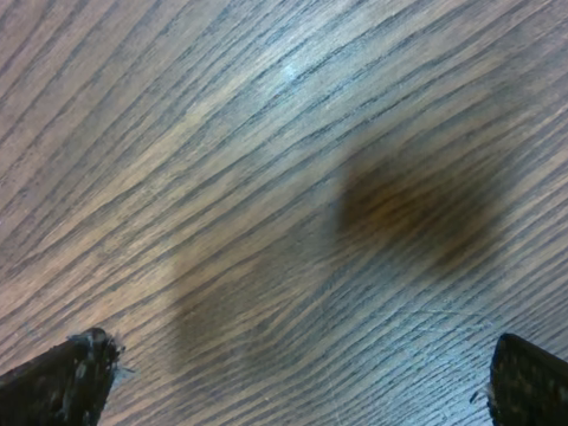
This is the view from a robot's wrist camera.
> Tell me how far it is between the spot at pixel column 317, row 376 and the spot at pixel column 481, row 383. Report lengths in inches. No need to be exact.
About 2 inches apart.
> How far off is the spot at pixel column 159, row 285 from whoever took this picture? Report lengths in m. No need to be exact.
The depth is 0.15 metres.
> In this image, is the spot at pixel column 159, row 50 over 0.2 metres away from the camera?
No
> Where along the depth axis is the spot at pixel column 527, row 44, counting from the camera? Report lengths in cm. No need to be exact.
About 11 centimetres from the camera.
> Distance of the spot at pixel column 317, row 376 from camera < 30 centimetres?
Yes
